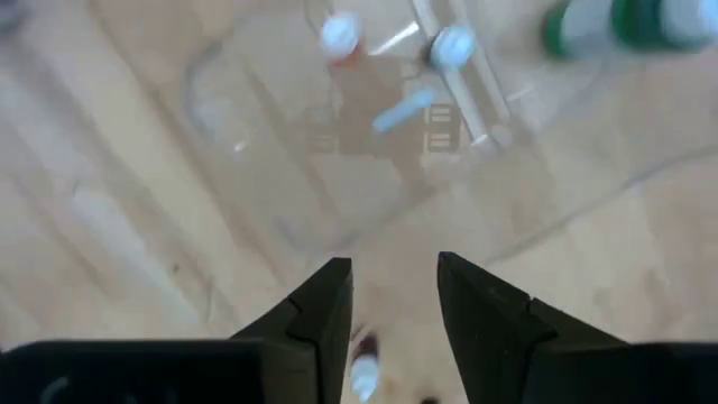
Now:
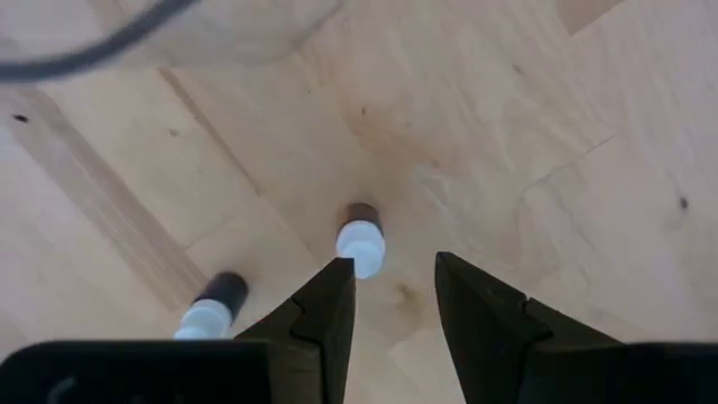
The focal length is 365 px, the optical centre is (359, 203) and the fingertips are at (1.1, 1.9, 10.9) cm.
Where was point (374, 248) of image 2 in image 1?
[371, 379]
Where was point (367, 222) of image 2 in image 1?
[368, 356]
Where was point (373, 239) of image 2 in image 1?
[370, 372]
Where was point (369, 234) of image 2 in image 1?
[368, 369]
